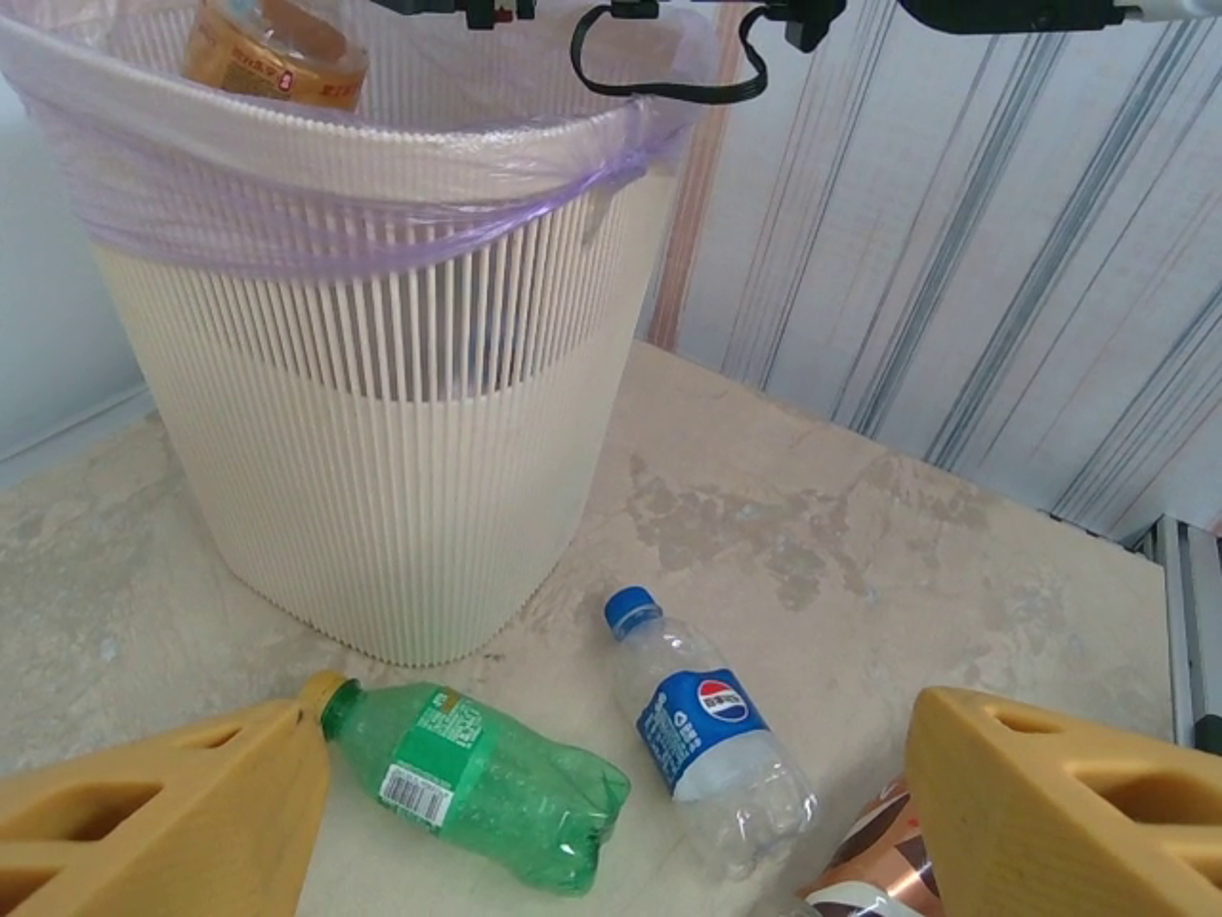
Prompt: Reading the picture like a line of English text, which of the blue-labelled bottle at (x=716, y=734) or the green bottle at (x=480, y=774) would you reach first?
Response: The green bottle.

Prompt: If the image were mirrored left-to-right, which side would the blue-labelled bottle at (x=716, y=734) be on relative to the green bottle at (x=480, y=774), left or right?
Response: Left.

